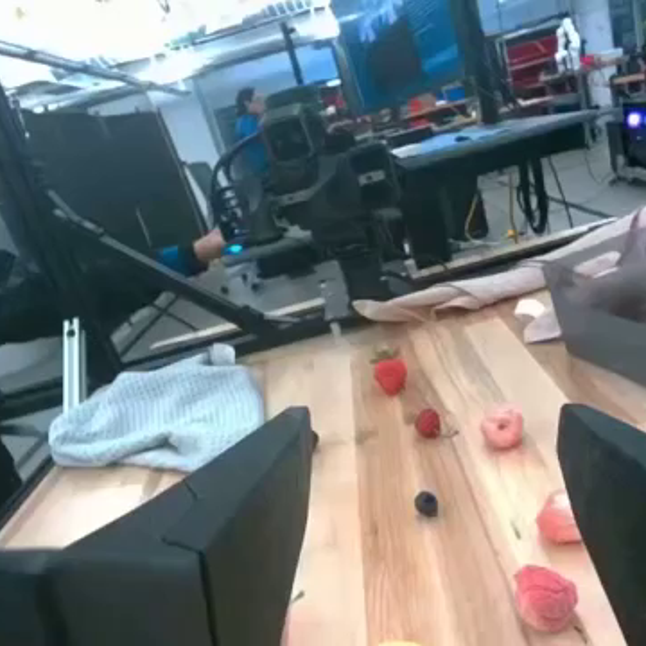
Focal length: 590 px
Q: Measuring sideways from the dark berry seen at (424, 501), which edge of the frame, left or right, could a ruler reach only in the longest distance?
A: Left.
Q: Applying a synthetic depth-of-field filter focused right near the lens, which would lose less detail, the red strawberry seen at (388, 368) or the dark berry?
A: The dark berry.
